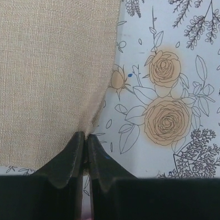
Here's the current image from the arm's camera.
What's the distance to the spot at (22, 205) from the camera position? Use a full sentence.
In camera coordinates, the spot at (22, 205) has a depth of 0.033 m.
Depth to the cloth at pixel (14, 65), please. Use a full sentence.
The depth of the cloth at pixel (14, 65) is 0.137 m.
Can you tell me whether the spot at (199, 119) or the spot at (93, 69) is closer to the camera? Use a full sentence.
Weighing the spot at (199, 119) against the spot at (93, 69) for camera distance, the nearer is the spot at (93, 69).
the depth at the spot at (126, 49)? Use a full sentence.
In this image, the depth of the spot at (126, 49) is roughly 0.159 m.
the spot at (202, 157) vs the spot at (59, 103), which is further away
Use a full sentence.
Out of the spot at (202, 157) and the spot at (59, 103), the one further from the camera is the spot at (202, 157).
Quick one: depth of the spot at (50, 114)? Use a full sentence.
The scene depth at the spot at (50, 114) is 0.148 m.
Distance of the spot at (93, 69) relative to the cloth at pixel (14, 65)? Use a full sentence.
A straight line from the cloth at pixel (14, 65) to the spot at (93, 69) would be 0.053 m long.
Distance, the spot at (22, 205) to the spot at (59, 103)? Use a full sentence.
The real-world distance between the spot at (22, 205) and the spot at (59, 103) is approximately 0.119 m.
